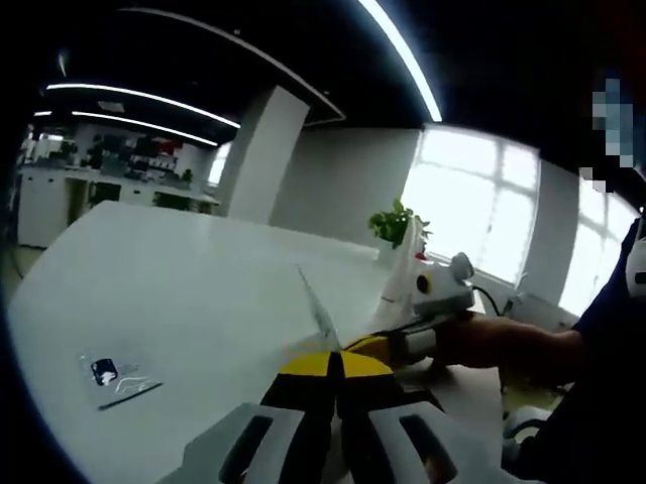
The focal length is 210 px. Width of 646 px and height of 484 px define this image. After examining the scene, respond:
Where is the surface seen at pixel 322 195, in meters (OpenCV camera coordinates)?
(-0.152, -0.878, 3.113)

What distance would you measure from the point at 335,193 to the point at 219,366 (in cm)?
301.7

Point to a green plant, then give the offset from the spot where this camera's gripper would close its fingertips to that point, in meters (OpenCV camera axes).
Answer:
[398, 219], offset (0.358, -0.239, 0.992)

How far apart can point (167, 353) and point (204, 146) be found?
251.10 inches

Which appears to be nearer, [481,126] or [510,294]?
[510,294]

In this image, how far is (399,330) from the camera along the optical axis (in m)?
0.211

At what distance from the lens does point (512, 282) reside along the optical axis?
5.721 feet

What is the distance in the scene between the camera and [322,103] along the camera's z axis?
2.672 meters

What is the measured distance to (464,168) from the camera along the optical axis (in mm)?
2100

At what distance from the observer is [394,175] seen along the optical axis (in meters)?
2.543

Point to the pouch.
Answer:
[317, 306]

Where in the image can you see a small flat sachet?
[112, 371]

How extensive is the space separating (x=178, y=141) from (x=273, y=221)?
3983 mm

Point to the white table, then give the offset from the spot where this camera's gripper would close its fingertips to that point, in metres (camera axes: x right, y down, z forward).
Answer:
(201, 282), offset (-0.184, -0.010, 0.137)

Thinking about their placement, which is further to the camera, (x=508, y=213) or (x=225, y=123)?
(x=225, y=123)

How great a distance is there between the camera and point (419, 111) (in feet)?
7.537

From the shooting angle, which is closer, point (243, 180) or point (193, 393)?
point (193, 393)

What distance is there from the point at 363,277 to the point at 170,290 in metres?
0.520

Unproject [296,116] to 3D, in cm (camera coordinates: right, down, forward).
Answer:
(-53.0, -200.2, 262.1)

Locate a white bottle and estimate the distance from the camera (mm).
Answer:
(402, 280), 362 mm

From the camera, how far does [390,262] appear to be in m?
1.086

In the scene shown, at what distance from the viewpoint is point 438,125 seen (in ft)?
7.381
